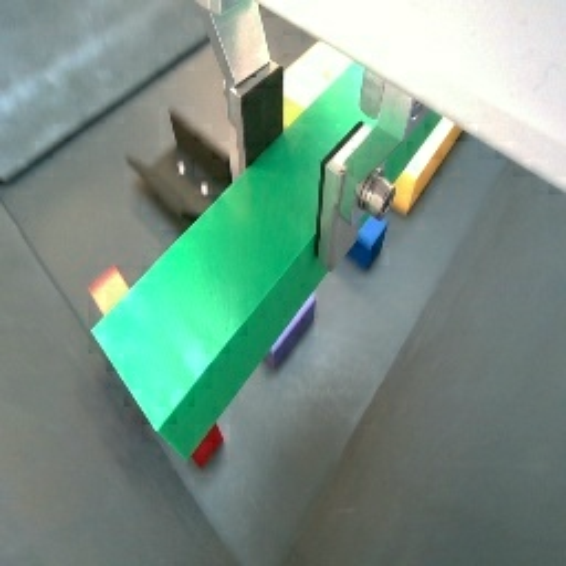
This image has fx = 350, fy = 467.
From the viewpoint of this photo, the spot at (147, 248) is 45 cm away.
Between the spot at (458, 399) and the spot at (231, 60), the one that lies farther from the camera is the spot at (458, 399).
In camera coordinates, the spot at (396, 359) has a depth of 36 cm.
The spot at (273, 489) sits 32 cm from the camera.
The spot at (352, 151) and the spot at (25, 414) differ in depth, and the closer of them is the spot at (352, 151).
